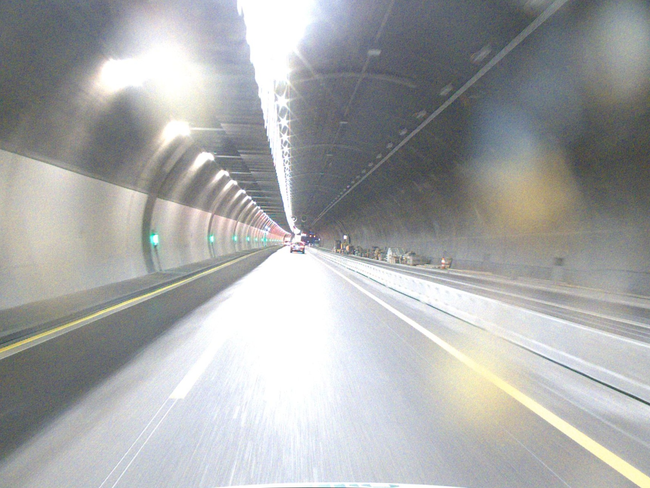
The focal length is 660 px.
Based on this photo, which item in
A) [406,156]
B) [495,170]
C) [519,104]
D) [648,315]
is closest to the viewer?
[648,315]

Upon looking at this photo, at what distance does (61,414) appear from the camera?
5780 millimetres

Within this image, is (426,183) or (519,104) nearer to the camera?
(519,104)

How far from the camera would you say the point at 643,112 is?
18.0m

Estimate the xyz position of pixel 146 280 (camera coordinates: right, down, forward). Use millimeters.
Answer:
(-6102, 1192, 22352)

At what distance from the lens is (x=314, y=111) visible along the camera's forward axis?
34545 mm

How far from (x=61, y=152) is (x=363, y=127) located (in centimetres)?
2550

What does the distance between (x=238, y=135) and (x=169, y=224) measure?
7.71 meters

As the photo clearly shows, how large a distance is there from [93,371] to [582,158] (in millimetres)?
19568

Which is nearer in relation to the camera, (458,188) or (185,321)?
(185,321)

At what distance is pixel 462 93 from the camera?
25.5 metres

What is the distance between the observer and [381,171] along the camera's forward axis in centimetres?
5293

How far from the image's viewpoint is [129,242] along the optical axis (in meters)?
23.4

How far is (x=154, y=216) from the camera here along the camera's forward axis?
27640 millimetres

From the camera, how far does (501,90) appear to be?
77.2 feet

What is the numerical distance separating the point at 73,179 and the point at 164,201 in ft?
38.7

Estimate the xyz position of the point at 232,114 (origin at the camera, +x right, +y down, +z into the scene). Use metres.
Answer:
(-2.96, -3.97, 20.98)

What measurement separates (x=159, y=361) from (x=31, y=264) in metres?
7.71

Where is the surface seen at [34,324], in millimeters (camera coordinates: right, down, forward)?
(-4953, 1300, 11097)

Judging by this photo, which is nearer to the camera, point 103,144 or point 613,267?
point 103,144

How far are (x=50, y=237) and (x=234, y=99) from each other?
638 cm

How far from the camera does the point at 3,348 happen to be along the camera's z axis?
30.0 feet

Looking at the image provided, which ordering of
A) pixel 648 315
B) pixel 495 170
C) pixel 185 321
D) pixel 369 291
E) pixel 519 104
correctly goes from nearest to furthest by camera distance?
pixel 185 321, pixel 648 315, pixel 369 291, pixel 519 104, pixel 495 170
